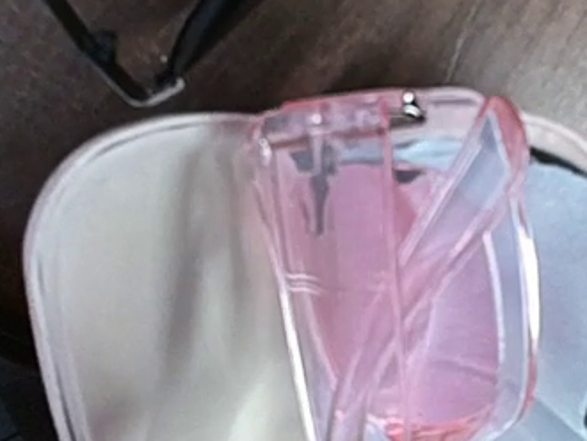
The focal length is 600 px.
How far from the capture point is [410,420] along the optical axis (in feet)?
0.288

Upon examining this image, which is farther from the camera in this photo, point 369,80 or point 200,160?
point 369,80

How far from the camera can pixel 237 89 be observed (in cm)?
12.4

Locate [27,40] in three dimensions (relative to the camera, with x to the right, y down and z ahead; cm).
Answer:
(-6.1, -3.9, 12.3)

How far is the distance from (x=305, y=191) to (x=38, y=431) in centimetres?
8.1

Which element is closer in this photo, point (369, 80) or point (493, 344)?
point (493, 344)

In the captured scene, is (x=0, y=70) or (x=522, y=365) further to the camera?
(x=0, y=70)

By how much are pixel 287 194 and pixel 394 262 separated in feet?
0.060

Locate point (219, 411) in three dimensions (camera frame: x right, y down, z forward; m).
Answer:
(-0.014, 0.036, 0.108)

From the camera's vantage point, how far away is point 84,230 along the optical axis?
85 mm

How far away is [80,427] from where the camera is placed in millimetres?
98

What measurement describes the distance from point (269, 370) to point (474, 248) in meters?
0.046

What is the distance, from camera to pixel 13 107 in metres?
0.127

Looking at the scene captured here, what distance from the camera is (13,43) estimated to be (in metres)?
0.123

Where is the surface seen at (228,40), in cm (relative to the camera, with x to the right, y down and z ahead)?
(-1.4, -3.8, 12.1)

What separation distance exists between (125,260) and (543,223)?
0.063 metres

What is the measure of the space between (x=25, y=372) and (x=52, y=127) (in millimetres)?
54

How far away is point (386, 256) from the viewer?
83 mm

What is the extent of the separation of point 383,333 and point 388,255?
0.012 meters

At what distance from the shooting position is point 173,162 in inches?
3.58

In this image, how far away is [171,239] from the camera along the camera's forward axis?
0.308ft
